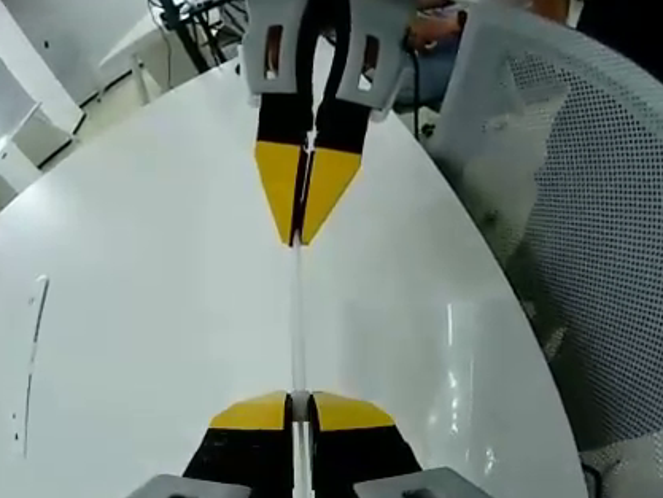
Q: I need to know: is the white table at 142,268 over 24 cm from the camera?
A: yes
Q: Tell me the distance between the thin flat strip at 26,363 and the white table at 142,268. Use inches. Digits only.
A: 11
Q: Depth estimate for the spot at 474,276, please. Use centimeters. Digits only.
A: 25
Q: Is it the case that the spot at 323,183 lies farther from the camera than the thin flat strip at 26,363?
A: no
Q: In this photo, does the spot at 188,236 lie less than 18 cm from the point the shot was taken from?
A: no
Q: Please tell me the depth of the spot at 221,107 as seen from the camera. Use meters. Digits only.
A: 0.52
